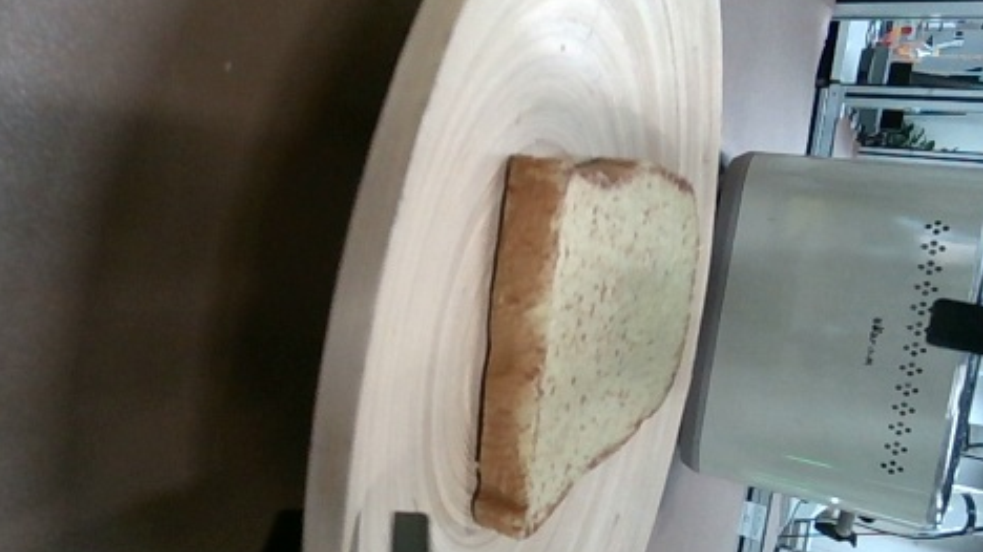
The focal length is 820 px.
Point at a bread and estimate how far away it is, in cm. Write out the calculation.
Pixel: (599, 234)
Endpoints: (567, 494), (608, 161)
Span in pixels = sqrt((608 - 567)^2 + (494 - 161)^2) = 336 px
Actual span: about 11.0 cm
Depth = focal length * actual span / span in pixels = 820 * 11.0 / 336 = 26.8 cm
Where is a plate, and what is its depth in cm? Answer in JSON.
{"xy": [561, 34], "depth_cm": 23.0}
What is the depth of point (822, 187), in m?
0.58
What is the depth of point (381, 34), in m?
0.20
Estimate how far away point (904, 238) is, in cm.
53.1
